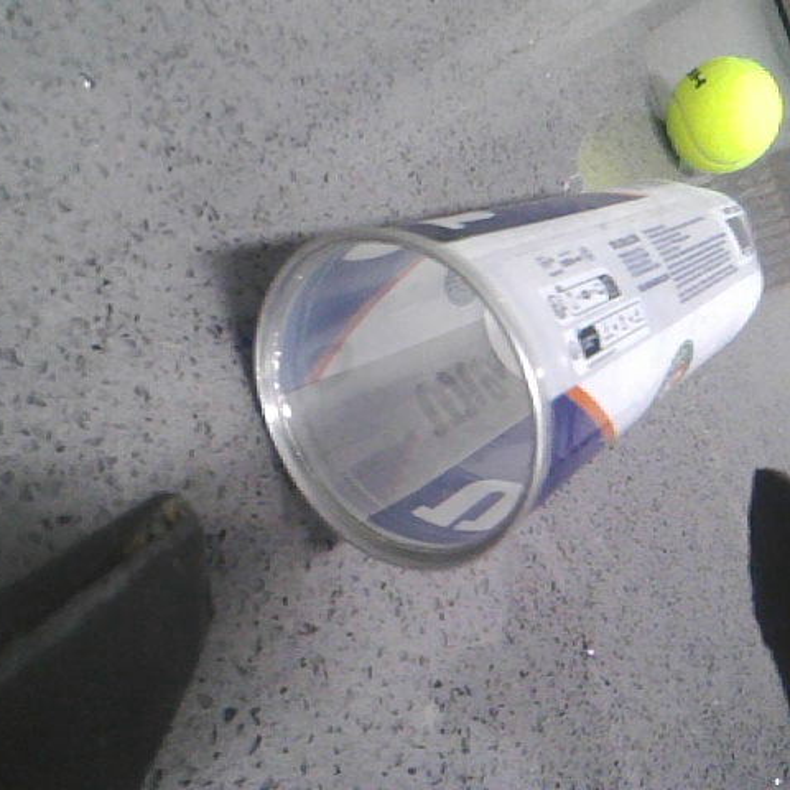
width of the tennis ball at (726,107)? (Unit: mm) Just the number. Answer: 67
